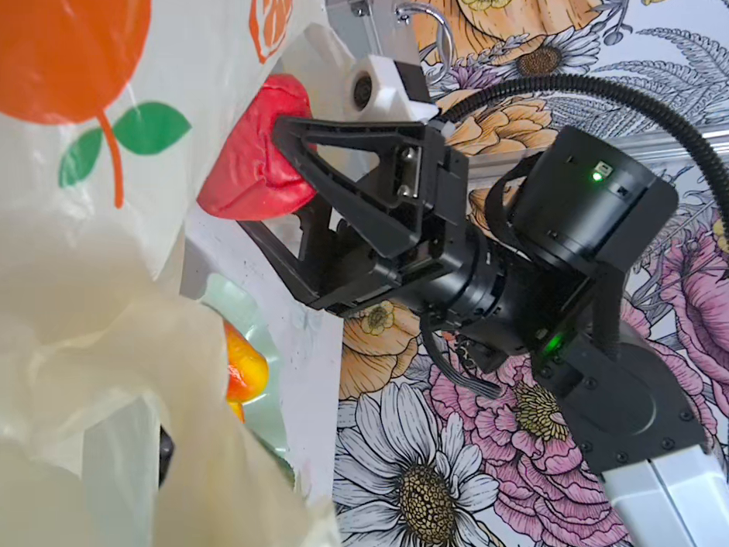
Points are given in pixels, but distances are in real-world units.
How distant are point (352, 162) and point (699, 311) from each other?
727mm

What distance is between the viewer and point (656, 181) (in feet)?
0.998

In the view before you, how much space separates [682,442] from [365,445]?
23.99 inches

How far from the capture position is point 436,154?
0.274 meters

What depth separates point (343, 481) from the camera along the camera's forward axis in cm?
85.9

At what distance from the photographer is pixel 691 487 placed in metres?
0.318

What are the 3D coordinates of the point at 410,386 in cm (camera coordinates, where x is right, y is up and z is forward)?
(6.6, -17.4, 88.7)

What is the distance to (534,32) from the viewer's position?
716mm

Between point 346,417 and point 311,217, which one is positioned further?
point 346,417

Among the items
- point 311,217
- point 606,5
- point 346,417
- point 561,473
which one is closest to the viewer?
point 311,217

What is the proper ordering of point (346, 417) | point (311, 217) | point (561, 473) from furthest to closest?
point (346, 417), point (561, 473), point (311, 217)

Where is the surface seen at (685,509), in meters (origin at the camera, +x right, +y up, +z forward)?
(0.169, -0.121, 0.321)

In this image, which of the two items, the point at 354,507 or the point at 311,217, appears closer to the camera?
the point at 311,217

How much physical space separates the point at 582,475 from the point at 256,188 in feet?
2.316

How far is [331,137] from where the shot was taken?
0.253 m

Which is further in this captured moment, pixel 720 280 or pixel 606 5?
pixel 720 280

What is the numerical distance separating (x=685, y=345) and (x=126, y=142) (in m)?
0.869

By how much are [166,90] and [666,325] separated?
33.91 inches

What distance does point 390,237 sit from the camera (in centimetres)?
25.4

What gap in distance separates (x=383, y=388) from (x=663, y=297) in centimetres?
42.4

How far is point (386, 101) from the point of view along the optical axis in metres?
0.313

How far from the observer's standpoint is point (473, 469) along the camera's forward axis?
0.826m

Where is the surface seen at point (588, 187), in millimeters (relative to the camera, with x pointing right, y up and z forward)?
(113, 42, 305)
